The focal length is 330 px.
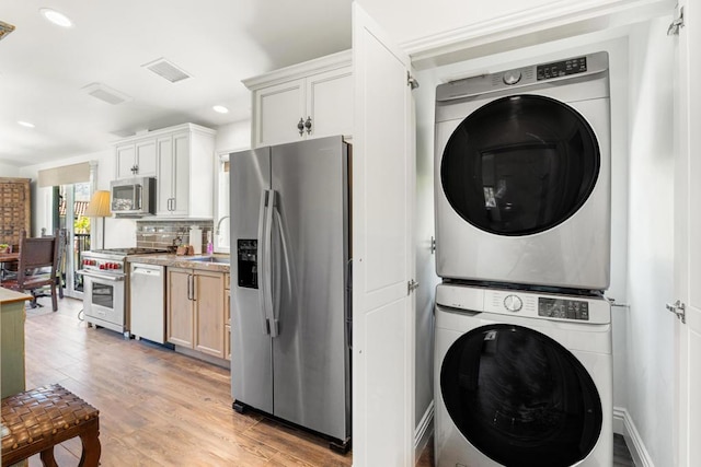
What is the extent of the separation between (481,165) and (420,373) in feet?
4.02

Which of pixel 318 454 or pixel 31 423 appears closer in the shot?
pixel 31 423

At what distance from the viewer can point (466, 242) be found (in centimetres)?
160

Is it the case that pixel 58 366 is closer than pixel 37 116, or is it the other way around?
pixel 58 366

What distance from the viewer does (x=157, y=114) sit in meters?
3.79

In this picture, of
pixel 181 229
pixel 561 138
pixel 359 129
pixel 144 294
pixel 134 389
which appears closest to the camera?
pixel 359 129

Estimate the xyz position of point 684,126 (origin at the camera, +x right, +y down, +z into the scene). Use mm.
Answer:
(1101, -354, 1094)

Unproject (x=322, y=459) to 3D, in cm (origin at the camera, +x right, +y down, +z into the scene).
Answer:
(-16, 126, 185)

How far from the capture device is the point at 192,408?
2352 millimetres

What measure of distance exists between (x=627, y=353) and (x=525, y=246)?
1.19 metres

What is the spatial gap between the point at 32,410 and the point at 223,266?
5.14 feet

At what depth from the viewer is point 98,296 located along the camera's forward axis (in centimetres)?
399

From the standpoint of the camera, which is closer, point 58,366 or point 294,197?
point 294,197

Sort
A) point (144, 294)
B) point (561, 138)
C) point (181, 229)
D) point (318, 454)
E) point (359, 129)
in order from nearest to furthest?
point (359, 129)
point (561, 138)
point (318, 454)
point (144, 294)
point (181, 229)

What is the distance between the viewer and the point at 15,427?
129cm

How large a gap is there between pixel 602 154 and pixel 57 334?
17.5ft

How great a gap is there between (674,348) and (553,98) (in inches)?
42.7

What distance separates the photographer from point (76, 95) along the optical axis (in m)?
3.38

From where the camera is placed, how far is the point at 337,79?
2.20 meters

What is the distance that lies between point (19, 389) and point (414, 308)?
1987mm

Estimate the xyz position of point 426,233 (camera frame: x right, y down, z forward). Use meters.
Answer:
(0.48, 0.00, 2.08)

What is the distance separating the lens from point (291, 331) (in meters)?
2.03

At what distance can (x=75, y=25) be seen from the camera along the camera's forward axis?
7.30ft
